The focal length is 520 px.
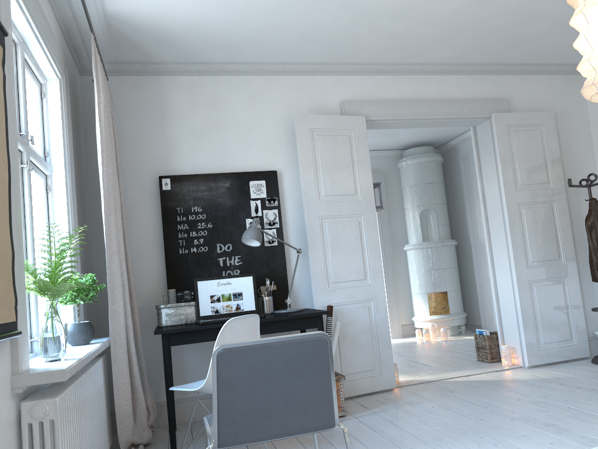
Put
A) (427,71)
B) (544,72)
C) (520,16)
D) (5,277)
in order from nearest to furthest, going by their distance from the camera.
1. (5,277)
2. (520,16)
3. (427,71)
4. (544,72)

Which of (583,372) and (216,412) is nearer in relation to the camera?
(216,412)

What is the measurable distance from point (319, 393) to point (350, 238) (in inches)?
100

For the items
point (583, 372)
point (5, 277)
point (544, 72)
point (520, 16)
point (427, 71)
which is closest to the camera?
point (5, 277)

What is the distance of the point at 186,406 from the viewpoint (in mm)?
3961

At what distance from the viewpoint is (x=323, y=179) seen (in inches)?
169

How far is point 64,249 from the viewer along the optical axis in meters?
2.17

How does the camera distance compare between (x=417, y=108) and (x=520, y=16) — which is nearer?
(x=520, y=16)

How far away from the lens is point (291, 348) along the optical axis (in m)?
1.81

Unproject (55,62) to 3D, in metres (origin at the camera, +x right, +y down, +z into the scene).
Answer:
(-1.42, -1.00, 3.02)

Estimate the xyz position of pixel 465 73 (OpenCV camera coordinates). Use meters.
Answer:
(1.56, -1.51, 4.87)

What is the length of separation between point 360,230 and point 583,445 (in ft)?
7.39

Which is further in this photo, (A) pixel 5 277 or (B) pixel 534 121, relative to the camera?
(B) pixel 534 121

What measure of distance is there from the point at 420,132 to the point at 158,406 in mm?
4924

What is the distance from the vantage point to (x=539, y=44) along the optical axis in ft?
14.9

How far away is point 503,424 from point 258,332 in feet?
5.19

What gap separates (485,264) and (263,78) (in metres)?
4.33

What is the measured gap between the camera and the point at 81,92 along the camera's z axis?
4.05 meters

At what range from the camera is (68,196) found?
10.3 ft

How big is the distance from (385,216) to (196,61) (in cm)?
431

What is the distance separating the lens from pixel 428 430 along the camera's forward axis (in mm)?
3144

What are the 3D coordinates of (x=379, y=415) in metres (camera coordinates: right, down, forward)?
(0.56, 1.26, 3.60)

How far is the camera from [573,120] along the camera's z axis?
16.8ft
